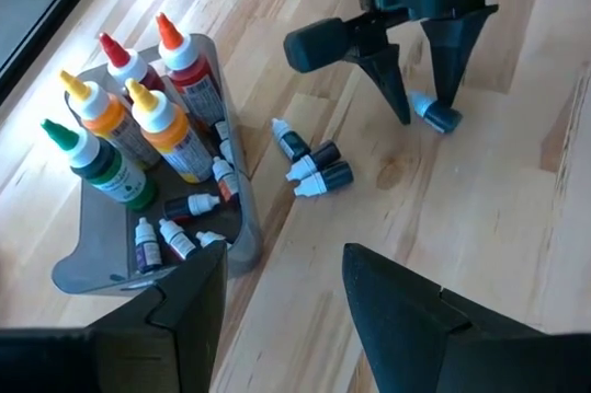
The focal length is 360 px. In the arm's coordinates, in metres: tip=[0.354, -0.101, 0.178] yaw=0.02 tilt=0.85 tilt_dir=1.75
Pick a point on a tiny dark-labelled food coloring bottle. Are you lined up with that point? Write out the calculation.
Tiny dark-labelled food coloring bottle: pixel (326, 155)
Spot straight below the gripper: (316, 332)
Gap right in the image: about 0.019 m
Gap up in the image: about 0.135 m
Image right, in the arm's axes = (cos(yaw), sin(yaw)) = (cos(0.02), sin(0.02)) = (1.000, 0.020)
Image up, in the arm's axes = (-sin(yaw), cos(yaw)) = (-0.020, 1.000)
Move = gap right * image right + gap up * image up = 0.019 * (1.000, 0.020) + 0.135 * (-0.020, 1.000) = (0.016, 0.135) m
Target = tip + move = (0.354, -0.101) + (0.016, 0.135) = (0.370, 0.034) m
Distance to move = sqrt(0.016^2 + 0.135^2) = 0.136 m
Lined up (within 0.02 m)? 0.136 >= 0.02, so no
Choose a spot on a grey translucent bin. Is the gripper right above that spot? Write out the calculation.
Grey translucent bin: pixel (106, 240)
Spot straight below the gripper: (316, 332)
Gap right in the image: about -0.182 m
Gap up in the image: about 0.083 m
Image right, in the arm's axes = (cos(yaw), sin(yaw)) = (cos(0.02), sin(0.02)) = (1.000, 0.020)
Image up, in the arm's axes = (-sin(yaw), cos(yaw)) = (-0.020, 1.000)
Move = gap right * image right + gap up * image up = -0.182 * (1.000, 0.020) + 0.083 * (-0.020, 1.000) = (-0.184, 0.079) m
Target = tip + move = (0.354, -0.101) + (-0.184, 0.079) = (0.170, -0.022) m
Distance to move = sqrt((-0.184)^2 + 0.079^2) = 0.200 m
Lined up (within 0.02 m)? 0.200 >= 0.02, so no
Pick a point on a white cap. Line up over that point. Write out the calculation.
White cap: pixel (180, 57)
Spot straight below the gripper: (316, 332)
Gap right in the image: about -0.080 m
Gap up in the image: about 0.179 m
Image right, in the arm's axes = (cos(yaw), sin(yaw)) = (cos(0.02), sin(0.02)) = (1.000, 0.020)
Image up, in the arm's axes = (-sin(yaw), cos(yaw)) = (-0.020, 1.000)
Move = gap right * image right + gap up * image up = -0.080 * (1.000, 0.020) + 0.179 * (-0.020, 1.000) = (-0.084, 0.177) m
Target = tip + move = (0.354, -0.101) + (-0.084, 0.177) = (0.270, 0.076) m
Distance to move = sqrt((-0.084)^2 + 0.177^2) = 0.196 m
Lined up already (within 0.02 m)? 0.196 >= 0.02, so no
